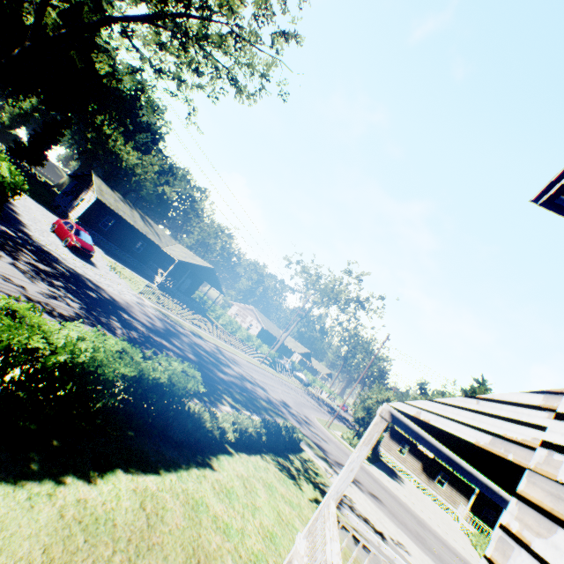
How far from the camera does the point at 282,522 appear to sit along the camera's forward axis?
8.20m

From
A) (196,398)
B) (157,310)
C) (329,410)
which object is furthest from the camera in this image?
(329,410)

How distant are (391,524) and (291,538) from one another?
35.1 ft

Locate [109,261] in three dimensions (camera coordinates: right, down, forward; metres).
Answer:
(-17.69, -2.13, 28.95)

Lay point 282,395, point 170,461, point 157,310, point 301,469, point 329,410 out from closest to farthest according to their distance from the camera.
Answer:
point 170,461
point 301,469
point 157,310
point 282,395
point 329,410

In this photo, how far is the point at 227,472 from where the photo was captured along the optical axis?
8.55m

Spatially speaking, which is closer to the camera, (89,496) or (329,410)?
(89,496)

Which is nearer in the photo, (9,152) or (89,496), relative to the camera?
(89,496)

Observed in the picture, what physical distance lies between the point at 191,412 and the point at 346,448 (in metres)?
22.4

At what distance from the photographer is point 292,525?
8.38 metres

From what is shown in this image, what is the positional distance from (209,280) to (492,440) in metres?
41.6

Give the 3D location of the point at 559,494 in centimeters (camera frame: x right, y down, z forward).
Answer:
(182, 140, 185)

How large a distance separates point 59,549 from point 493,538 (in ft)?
17.3

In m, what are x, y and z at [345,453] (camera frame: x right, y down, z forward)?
(5.30, 14.43, 23.73)

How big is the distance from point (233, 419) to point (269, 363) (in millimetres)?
33849

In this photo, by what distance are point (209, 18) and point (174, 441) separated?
78.7 ft

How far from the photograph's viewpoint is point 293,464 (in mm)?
12961

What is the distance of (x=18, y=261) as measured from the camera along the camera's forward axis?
475 inches

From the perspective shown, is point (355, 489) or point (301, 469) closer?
point (301, 469)

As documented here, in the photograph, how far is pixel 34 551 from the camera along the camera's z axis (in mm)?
3676

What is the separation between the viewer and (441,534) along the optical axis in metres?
21.1

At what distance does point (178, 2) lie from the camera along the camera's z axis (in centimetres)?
1677

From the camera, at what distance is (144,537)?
192 inches
